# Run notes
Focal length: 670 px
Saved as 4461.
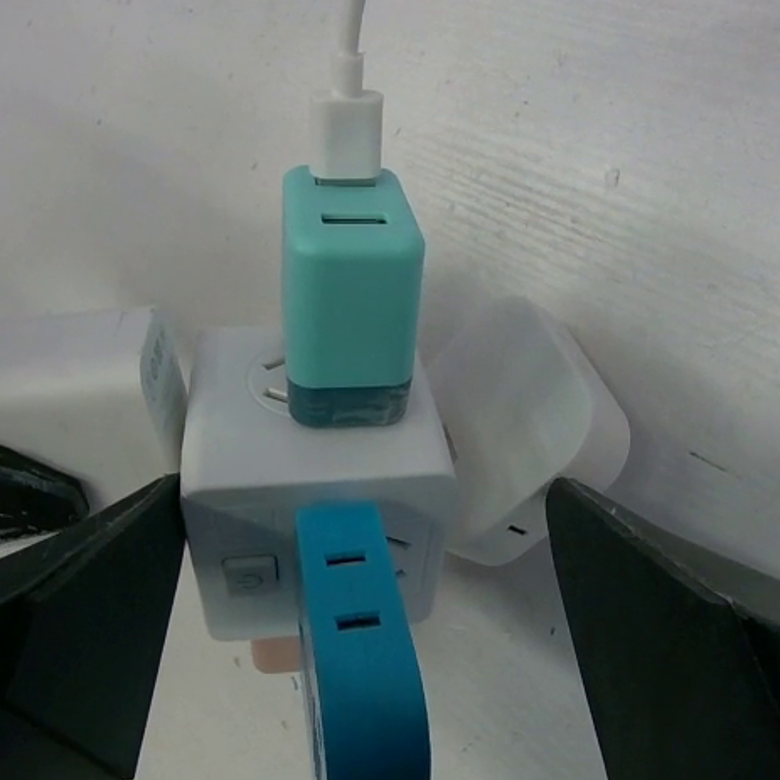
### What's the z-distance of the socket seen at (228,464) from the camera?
About 5.4 inches.

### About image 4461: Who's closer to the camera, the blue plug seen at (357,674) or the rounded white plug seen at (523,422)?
The blue plug.

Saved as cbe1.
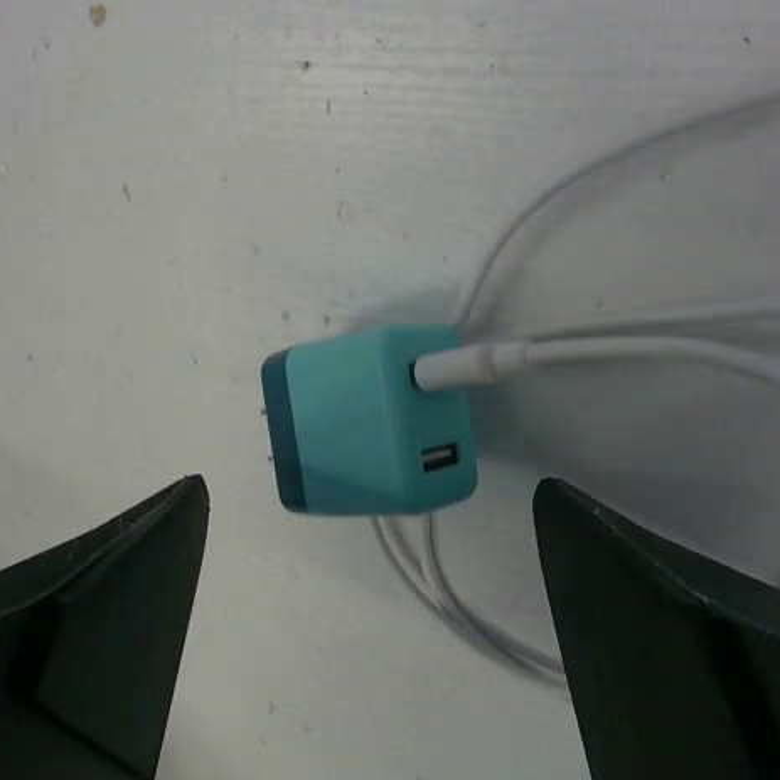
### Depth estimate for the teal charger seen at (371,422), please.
About 5.3 inches.

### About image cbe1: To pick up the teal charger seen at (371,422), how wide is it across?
About 1.8 inches.

